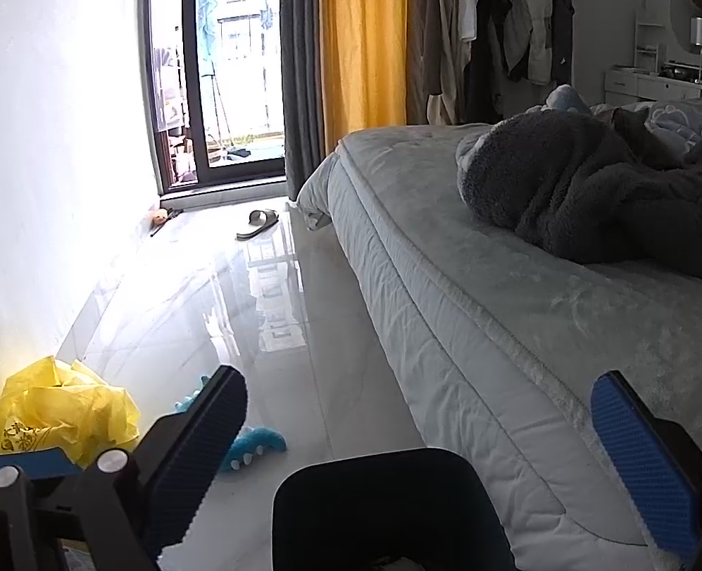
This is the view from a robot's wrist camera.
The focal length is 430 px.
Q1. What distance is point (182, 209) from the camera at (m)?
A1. 2.175

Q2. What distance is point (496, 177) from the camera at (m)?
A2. 0.529

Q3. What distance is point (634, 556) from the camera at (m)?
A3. 0.194

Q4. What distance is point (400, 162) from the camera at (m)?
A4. 0.917

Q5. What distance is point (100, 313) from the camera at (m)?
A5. 1.299

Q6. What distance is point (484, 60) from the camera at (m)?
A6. 1.736

